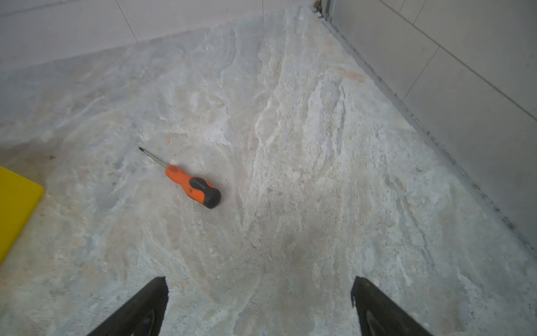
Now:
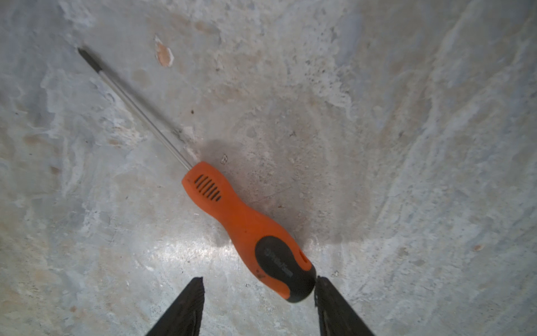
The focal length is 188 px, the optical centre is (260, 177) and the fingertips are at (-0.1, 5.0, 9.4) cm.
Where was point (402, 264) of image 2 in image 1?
[272, 196]
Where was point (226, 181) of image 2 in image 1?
[184, 170]
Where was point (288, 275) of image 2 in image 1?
[203, 188]
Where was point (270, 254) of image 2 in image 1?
[195, 181]
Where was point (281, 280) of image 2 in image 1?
[199, 189]
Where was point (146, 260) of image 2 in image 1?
[140, 219]
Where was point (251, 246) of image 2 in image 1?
[188, 180]
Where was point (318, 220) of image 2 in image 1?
[225, 183]
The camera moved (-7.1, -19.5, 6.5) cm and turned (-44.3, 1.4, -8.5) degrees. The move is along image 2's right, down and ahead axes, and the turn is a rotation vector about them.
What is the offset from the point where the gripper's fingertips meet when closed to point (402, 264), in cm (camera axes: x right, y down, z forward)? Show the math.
Same point in image 1: (272, 196)
Lens distortion: small
With the camera's turn undone = (272, 196) rotated by (44.3, -1.4, 8.5) degrees = (279, 30)
Parallax in y = 30 - 264 = -234 px
Pixels from centre = 30 - 177 = -147 px
Depth = (focal length · move down - pixels from centre · move ahead) / parallax = (188 · (-19.5) - (-147) · 6.5) / (-234) = (-3666 - (-955.5)) / (-234) = -2710.5 / (-234) = 11.6 cm
Right of the camera ≈ 8.9 cm
Down from the camera ≈ 5.0 cm
From the fingertips = (right, down, depth) - fingertips = (8.9, 5.0, 11.6) - (-0.1, 5.0, 9.4) = (9.0, 0.0, 2.2) cm
If I closed now, would that point be between the fingertips? no
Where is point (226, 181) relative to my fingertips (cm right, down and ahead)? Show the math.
Same point in image 1: (184, 170)
Lens distortion: small
With the camera's turn undone = (184, 170) rotated by (44.3, -1.4, 8.5) degrees = (157, -44)
Parallax in y = -44 - 181 = -225 px
Pixels from centre = -44 - 177 = -221 px
Depth = (focal length · move down - pixels from centre · move ahead) / parallax = (188 · (-19.5) - (-221) · 6.5) / (-225) = (-3666 - (-1436.5)) / (-225) = -2229.5 / (-225) = 9.9 cm
Right of the camera = (x - centre x) · depth / focal length = (226 - 260) · 9.9 / 188 = -1.8 cm
Down from the camera = (y - centre y) · depth / focal length = (181 - 177) · 9.9 / 188 = 0.2 cm
From the fingertips = (right, down, depth) - fingertips = (-1.8, 0.2, 9.9) - (-0.1, 5.0, 9.4) = (-1.7, -4.8, 0.5) cm
If I closed now, would that point be between the fingertips? no
